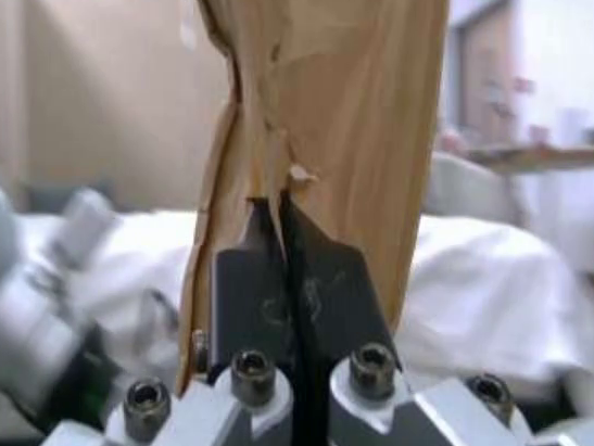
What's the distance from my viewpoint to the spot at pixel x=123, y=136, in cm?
About 365.9 centimeters.
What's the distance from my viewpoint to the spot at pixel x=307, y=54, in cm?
About 15.1 centimeters.
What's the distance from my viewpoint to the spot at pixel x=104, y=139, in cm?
About 363.9 centimeters.
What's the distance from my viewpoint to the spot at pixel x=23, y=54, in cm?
About 357.6 centimeters.
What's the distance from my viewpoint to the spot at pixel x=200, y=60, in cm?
About 376.2 centimeters.
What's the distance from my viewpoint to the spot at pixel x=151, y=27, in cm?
About 371.9 centimeters.
